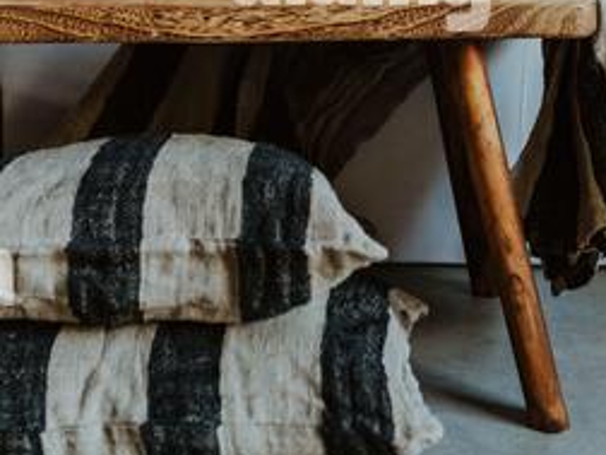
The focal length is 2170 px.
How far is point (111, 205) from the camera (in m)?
2.115
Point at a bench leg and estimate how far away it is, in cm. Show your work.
Position in the image: (503, 234)
Opposite edges: (460, 42), (551, 427)
Apparent size = √((551 - 460)² + (427 - 42)²) = 396 px
Real size ≈ 40.9 cm
Distance = focal length × real size / apparent size = 2170 × 40.9 / 396 = 224.1 cm
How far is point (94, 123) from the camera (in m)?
2.606
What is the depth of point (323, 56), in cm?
264.9
